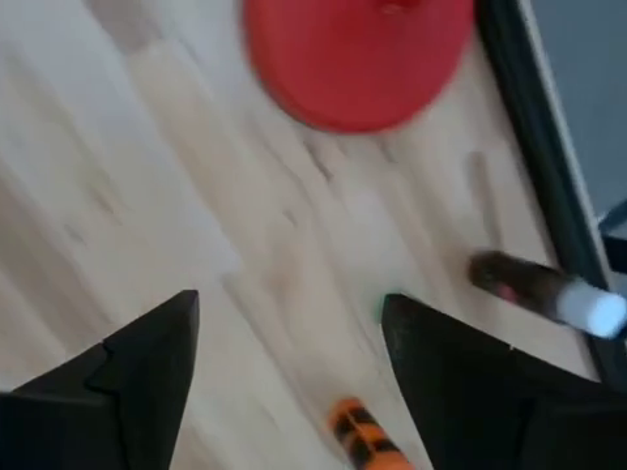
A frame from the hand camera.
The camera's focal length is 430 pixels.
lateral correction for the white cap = right
